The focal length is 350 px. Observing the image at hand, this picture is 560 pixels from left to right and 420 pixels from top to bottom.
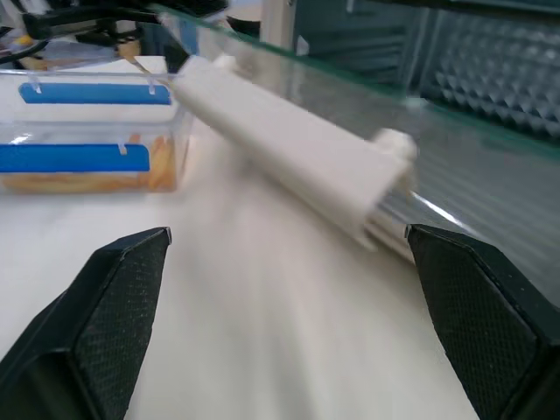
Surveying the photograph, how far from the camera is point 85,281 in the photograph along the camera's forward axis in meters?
0.065

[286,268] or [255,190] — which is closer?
[286,268]

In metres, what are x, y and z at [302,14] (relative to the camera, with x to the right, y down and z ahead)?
(0.021, -0.150, 0.265)

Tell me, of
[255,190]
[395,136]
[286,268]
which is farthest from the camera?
[255,190]

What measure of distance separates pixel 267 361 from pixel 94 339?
13.4 cm

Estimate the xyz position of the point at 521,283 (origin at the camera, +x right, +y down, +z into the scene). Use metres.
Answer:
(0.046, 0.014, 0.064)

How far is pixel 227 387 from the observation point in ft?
0.552

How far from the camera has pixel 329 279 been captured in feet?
0.736

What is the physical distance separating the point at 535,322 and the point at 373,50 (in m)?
0.343

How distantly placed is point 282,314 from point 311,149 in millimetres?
105

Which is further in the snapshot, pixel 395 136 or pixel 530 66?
pixel 530 66

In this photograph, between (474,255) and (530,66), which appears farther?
(530,66)

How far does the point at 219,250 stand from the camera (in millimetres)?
245

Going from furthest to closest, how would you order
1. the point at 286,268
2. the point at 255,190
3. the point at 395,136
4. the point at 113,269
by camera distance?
the point at 255,190, the point at 286,268, the point at 395,136, the point at 113,269

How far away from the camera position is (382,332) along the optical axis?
0.193 metres

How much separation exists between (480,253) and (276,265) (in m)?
0.170

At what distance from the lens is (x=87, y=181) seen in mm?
282

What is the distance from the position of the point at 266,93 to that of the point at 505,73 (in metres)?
0.289

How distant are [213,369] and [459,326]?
135 mm

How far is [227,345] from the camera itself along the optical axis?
186 mm

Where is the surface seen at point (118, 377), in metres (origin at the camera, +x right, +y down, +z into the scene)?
(-0.030, 0.033, 0.067)

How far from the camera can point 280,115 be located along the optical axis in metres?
0.163

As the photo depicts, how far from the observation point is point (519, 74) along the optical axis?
32.6cm
